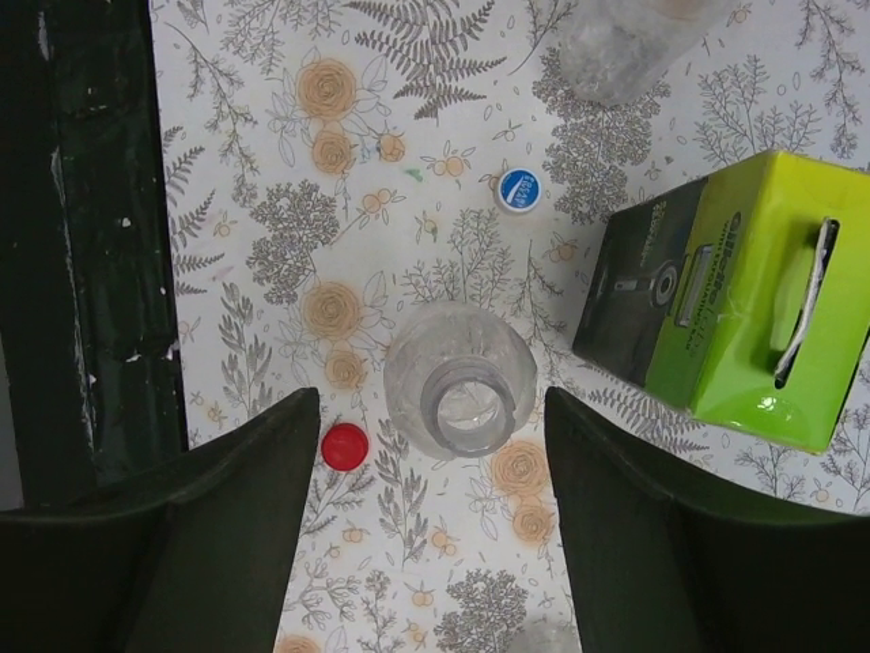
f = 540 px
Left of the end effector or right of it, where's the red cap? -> Left
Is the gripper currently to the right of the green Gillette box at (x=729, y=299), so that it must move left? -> Nope
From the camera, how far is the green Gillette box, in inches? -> About 7.2 inches
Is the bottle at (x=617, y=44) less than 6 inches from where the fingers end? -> Nope
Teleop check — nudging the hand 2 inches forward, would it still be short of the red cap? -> Yep
